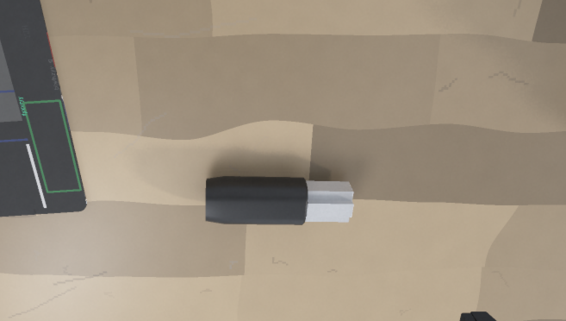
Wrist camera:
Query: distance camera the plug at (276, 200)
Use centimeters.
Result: 15.8
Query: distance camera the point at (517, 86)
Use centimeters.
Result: 16.2
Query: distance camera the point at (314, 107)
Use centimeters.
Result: 15.8
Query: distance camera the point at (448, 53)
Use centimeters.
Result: 15.5
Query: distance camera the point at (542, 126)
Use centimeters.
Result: 17.0
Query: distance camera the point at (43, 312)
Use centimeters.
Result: 18.5
